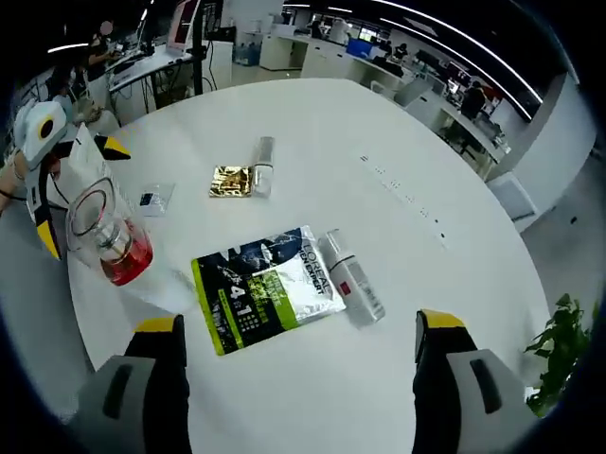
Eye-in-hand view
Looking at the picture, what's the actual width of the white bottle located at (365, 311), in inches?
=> approx. 1.5 in
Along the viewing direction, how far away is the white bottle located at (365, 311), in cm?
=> approx. 20.3 cm
